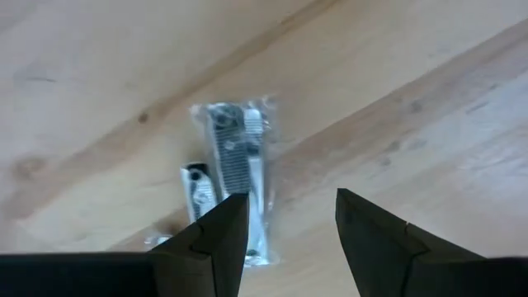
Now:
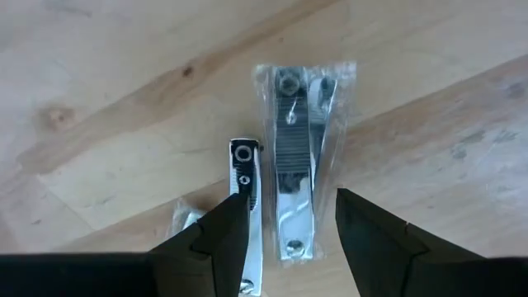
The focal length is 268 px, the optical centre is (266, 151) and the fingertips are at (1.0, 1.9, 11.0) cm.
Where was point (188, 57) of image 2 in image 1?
[141, 106]
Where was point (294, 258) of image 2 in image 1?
[252, 266]
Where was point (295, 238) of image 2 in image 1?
[251, 248]
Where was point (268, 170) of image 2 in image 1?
[217, 191]
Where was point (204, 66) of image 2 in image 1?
[156, 112]
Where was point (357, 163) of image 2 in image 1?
[302, 178]
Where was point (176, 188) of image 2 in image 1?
[145, 218]
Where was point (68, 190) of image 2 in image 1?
[47, 231]
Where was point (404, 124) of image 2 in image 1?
[333, 142]
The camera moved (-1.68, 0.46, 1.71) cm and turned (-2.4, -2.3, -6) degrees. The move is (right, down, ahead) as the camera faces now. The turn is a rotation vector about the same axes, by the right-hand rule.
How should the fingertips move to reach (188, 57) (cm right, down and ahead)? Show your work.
Match in image 1: (141, 106)
Lens distortion: small
Corrected for the turn = (141, 106) rotated by (2.4, 2.3, 6) degrees = (159, 83)
Parallax in x = 159 - 188 = -29 px
Pixels from centre = 159 - 266 = -107 px
Depth = (focal length · move right - pixels from centre · move ahead) / parallax = (268 · (-1.68) - (-107) · 1.71) / (-29) = (-450.24 - (-182.97)) / (-29) = -267.27 / (-29) = 9.2 cm
Right of the camera = (x - centre x) · depth / focal length = (188 - 266) · 9.2 / 268 = -2.7 cm
Down from the camera = (y - centre y) · depth / focal length = (57 - 151) · 9.2 / 268 = -3.2 cm
Offset = (right, down, depth) - fingertips = (-2.7, -3.2, 9.2) - (1.0, 1.9, 11.0) = (-3.7, -5.1, -1.8) cm
Between the fingers? no
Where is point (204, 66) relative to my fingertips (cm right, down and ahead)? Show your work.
Match in image 1: (156, 112)
Lens distortion: small
Corrected for the turn = (156, 112) rotated by (2.4, 2.3, 6) degrees = (173, 90)
Parallax in x = 173 - 204 = -31 px
Pixels from centre = 173 - 266 = -93 px
Depth = (focal length · move right - pixels from centre · move ahead) / parallax = (268 · (-1.68) - (-93) · 1.71) / (-31) = (-450.24 - (-159.03)) / (-31) = -291.21 / (-31) = 9.4 cm
Right of the camera = (x - centre x) · depth / focal length = (204 - 266) · 9.4 / 268 = -2.2 cm
Down from the camera = (y - centre y) · depth / focal length = (66 - 151) · 9.4 / 268 = -3.0 cm
Offset = (right, down, depth) - fingertips = (-2.2, -3.0, 9.4) - (1.0, 1.9, 11.0) = (-3.2, -4.9, -1.6) cm
Between the fingers? no
